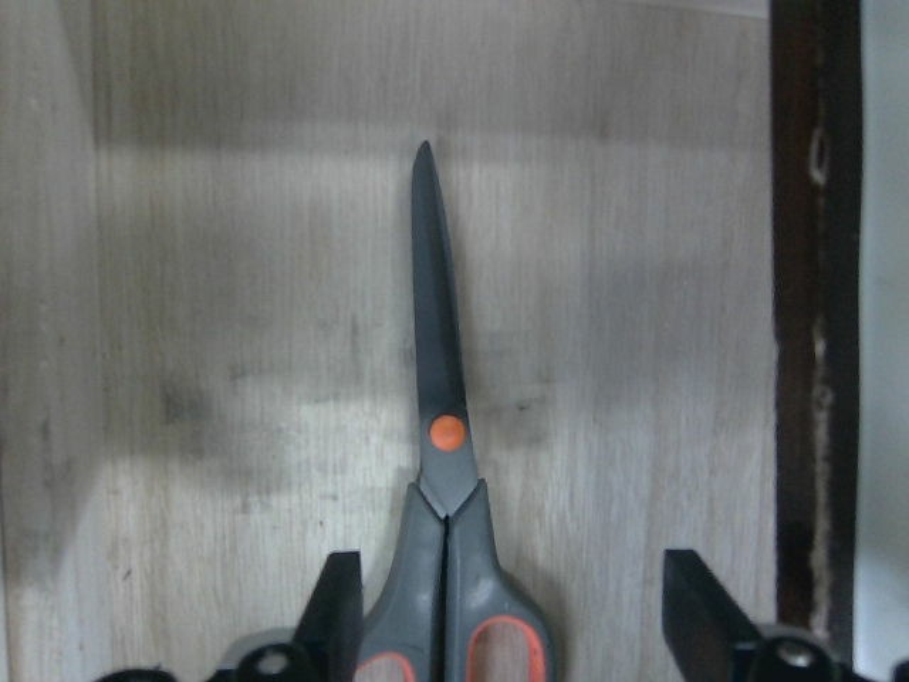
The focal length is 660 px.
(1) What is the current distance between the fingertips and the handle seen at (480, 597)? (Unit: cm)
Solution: approx. 3.4 centimetres
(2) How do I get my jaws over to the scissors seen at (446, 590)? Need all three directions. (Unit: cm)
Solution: 1.6 centimetres left, then 1.7 centimetres down, then 2.9 centimetres forward
